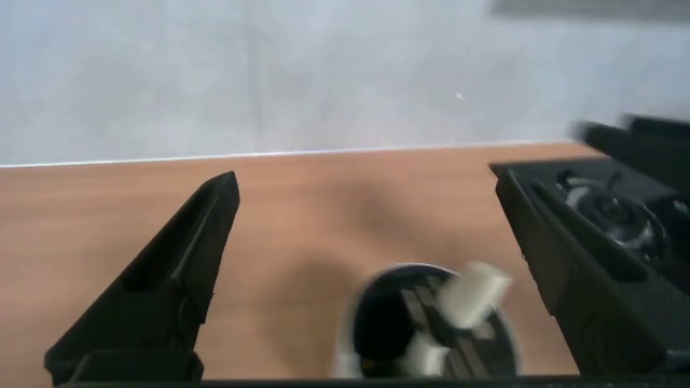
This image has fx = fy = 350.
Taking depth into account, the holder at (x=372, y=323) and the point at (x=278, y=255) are 0.31 m apart.
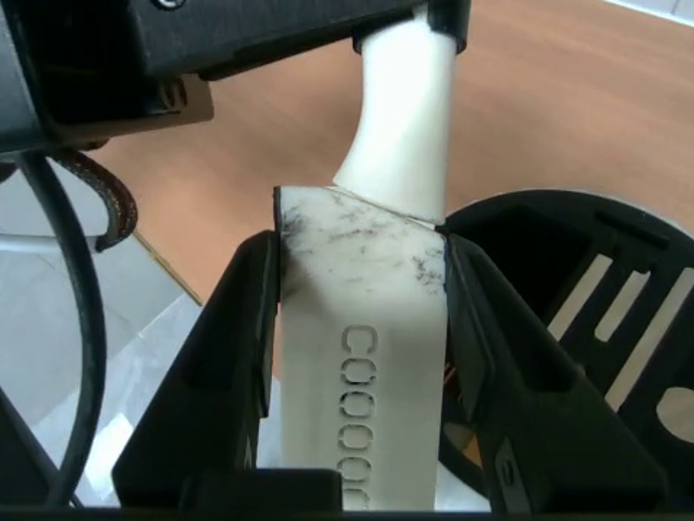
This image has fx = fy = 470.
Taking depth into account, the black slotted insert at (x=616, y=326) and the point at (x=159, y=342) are 1.42 m apart.
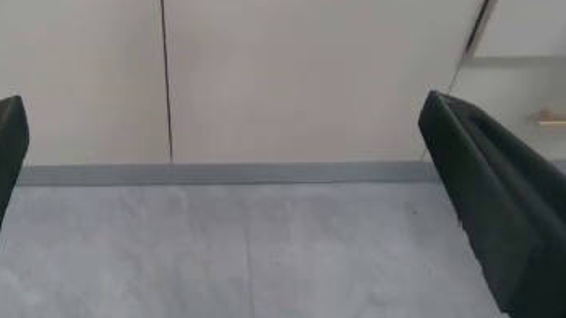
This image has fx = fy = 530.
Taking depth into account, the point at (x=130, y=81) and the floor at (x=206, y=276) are 0.35 m apart.
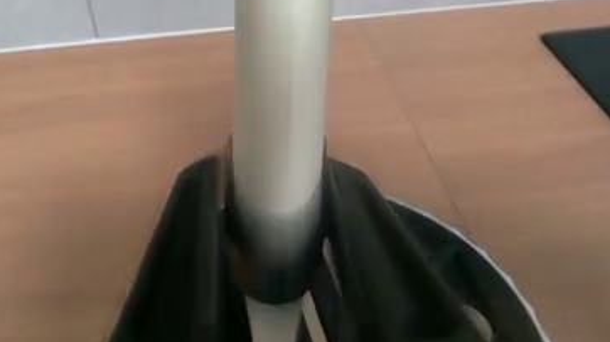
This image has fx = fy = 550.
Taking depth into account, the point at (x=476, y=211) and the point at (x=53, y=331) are 0.37 m apart.
